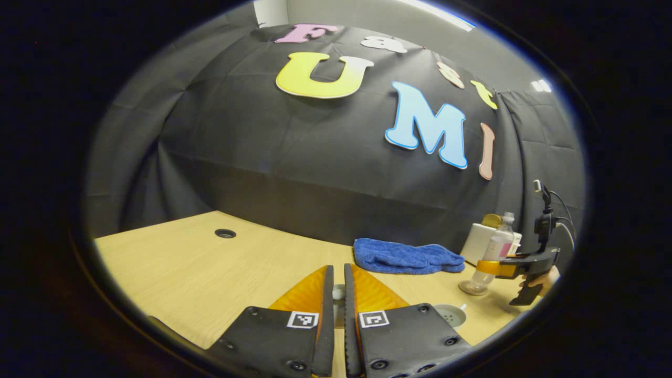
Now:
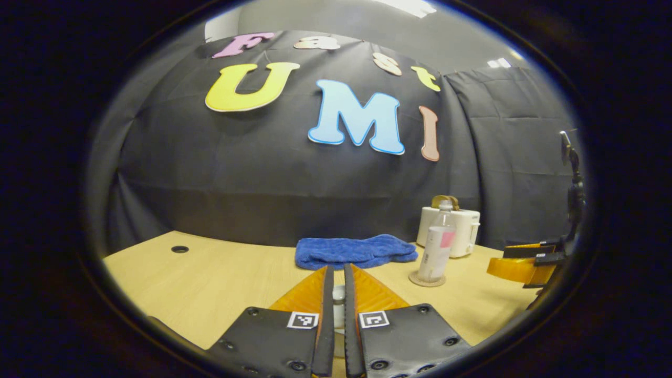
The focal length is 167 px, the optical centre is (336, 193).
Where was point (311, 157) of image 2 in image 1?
[384, 158]
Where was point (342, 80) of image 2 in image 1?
[414, 85]
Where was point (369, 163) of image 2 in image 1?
[435, 172]
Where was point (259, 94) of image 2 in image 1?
[335, 84]
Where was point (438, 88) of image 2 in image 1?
[495, 106]
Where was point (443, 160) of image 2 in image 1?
[495, 179]
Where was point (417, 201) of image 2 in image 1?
[468, 217]
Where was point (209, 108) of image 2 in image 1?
[281, 89]
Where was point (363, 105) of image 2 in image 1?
[435, 114]
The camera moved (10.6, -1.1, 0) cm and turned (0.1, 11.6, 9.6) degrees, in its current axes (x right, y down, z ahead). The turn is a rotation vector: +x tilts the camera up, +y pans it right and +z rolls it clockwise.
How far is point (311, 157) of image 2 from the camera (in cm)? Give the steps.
In image 1: (384, 158)
Lens distortion: too large to triangulate
Estimated depth ≈ 51.9 cm
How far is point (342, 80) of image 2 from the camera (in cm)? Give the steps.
In image 1: (414, 85)
Lens distortion: too large to triangulate
Estimated depth ≈ 54.3 cm
